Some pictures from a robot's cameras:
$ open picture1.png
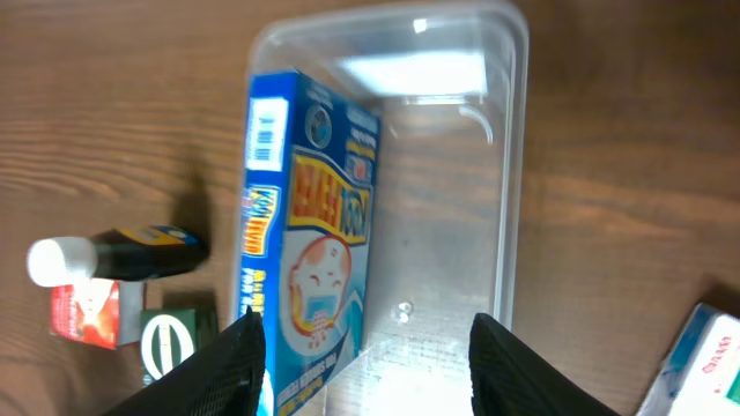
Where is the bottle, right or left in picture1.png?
left
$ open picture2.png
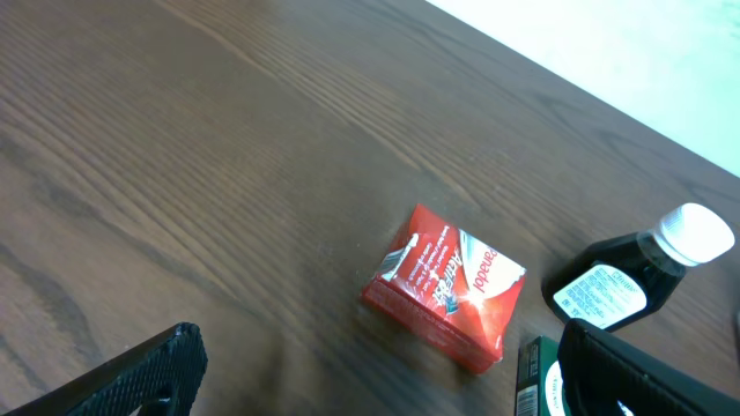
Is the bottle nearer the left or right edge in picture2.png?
right
